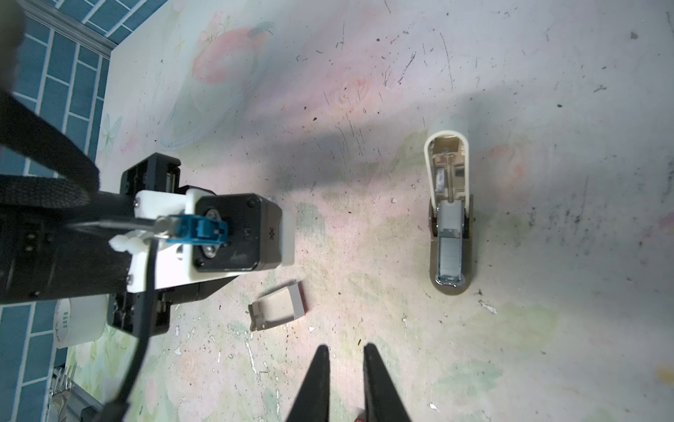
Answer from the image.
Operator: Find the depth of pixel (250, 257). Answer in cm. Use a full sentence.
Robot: The range from the camera to pixel (250, 257) is 11.9 cm.
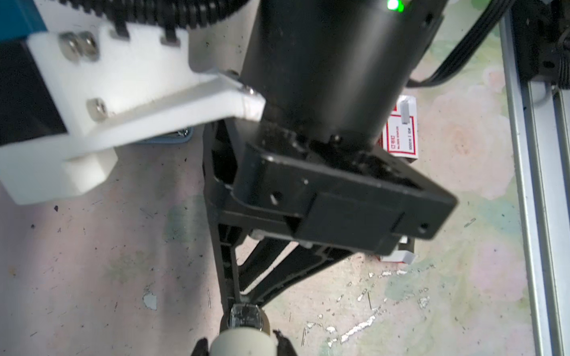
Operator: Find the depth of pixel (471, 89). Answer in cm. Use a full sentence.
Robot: The range from the camera to pixel (471, 89) is 28.3 cm.
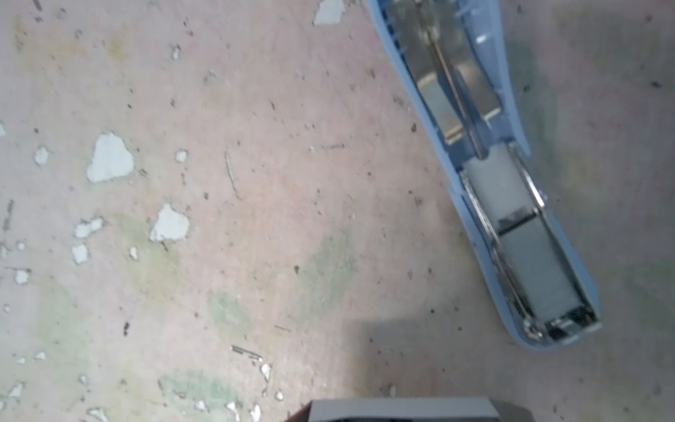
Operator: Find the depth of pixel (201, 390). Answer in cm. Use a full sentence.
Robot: The range from the camera to pixel (201, 390) is 12.9 cm.
